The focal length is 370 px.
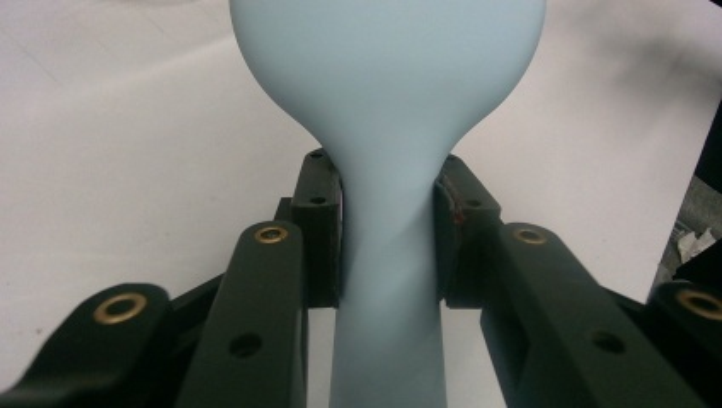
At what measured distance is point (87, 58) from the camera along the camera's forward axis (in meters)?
0.183

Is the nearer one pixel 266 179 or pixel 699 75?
pixel 266 179

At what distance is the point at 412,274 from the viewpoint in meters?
0.083

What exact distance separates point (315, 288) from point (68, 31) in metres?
0.207

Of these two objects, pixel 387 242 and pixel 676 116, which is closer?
pixel 387 242

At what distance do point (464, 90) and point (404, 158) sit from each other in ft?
0.063

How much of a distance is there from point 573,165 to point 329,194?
0.192 m

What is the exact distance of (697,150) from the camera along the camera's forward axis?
255 mm

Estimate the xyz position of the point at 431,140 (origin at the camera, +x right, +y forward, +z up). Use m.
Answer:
(0.016, 0.082, 0.014)

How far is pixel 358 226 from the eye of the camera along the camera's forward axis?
88mm

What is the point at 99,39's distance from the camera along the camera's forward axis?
0.191m

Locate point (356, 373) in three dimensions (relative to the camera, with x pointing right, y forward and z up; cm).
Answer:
(-0.1, 7.8, -3.6)

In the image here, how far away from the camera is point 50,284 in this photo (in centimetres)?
12.8

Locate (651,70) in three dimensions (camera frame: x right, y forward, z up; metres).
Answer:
(0.239, 0.299, 0.109)

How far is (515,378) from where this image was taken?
0.065 meters

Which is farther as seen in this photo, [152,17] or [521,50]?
[152,17]

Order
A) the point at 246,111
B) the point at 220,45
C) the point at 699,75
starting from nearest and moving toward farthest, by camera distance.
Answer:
the point at 246,111
the point at 220,45
the point at 699,75

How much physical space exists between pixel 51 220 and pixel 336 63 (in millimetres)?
135

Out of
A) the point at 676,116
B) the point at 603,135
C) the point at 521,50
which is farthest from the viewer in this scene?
the point at 676,116

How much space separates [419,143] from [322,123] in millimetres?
22

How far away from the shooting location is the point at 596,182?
0.215 metres

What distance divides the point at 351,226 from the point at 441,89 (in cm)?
3.7

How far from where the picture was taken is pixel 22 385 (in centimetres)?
4.4
